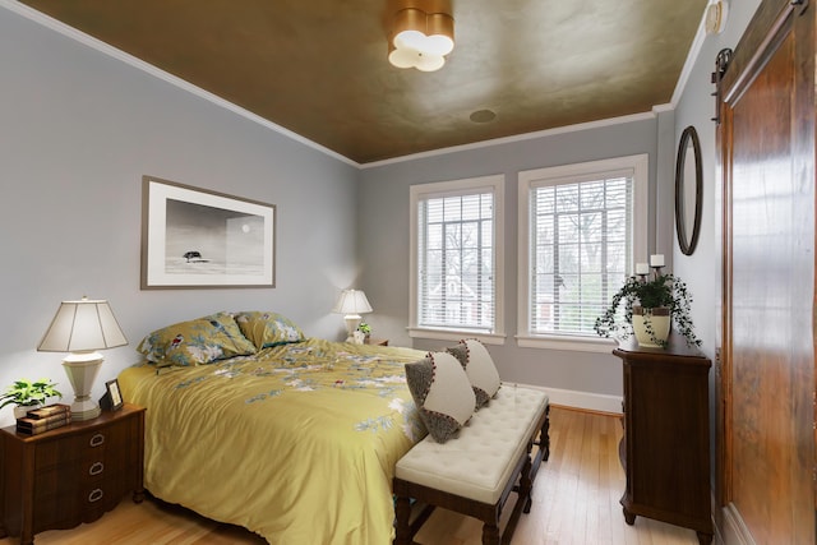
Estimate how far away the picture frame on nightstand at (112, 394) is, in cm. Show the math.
Edges: (111, 379), (111, 411)
True span: about 18.7 cm
Apparent span = 411 - 379 = 32 px
Focal length: about 380 px
Depth = focal length * true span / apparent span = 380 * 18.7 / 32 = 222.1 cm
